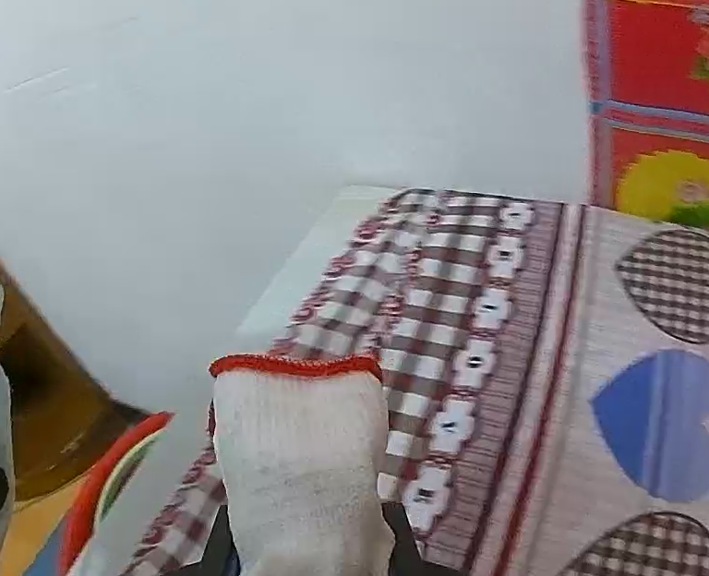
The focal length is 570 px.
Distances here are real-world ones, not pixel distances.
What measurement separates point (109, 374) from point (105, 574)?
3.134 ft

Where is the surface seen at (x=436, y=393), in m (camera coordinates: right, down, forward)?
(0.041, 0.052, 0.278)

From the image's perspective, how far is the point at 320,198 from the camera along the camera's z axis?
472 millimetres

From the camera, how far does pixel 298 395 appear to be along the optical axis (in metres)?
0.111

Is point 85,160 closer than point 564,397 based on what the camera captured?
No

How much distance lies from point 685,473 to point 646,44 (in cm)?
21.5

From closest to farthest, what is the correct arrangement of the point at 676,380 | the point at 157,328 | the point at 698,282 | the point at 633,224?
the point at 676,380
the point at 698,282
the point at 633,224
the point at 157,328

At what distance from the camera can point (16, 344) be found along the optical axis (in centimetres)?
118.0

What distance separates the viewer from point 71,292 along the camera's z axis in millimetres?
880

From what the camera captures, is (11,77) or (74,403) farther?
(74,403)

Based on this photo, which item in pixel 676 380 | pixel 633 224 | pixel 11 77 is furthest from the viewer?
pixel 11 77

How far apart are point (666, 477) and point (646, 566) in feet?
0.141

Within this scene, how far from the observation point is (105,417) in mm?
1251

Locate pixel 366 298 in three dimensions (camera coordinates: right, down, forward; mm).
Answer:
(7, 6, 340)

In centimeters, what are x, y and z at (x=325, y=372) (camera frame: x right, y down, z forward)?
(-0.6, 1.7, 11.6)

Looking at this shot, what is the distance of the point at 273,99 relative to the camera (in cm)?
41.4

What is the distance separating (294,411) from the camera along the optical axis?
10.8 cm

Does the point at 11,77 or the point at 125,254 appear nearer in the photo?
the point at 11,77

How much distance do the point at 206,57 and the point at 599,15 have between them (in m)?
0.286

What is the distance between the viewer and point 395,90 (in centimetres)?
36.4

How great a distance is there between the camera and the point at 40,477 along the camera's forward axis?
1.170 meters

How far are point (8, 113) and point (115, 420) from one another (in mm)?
902

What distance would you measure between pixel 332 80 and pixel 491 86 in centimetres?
11.1
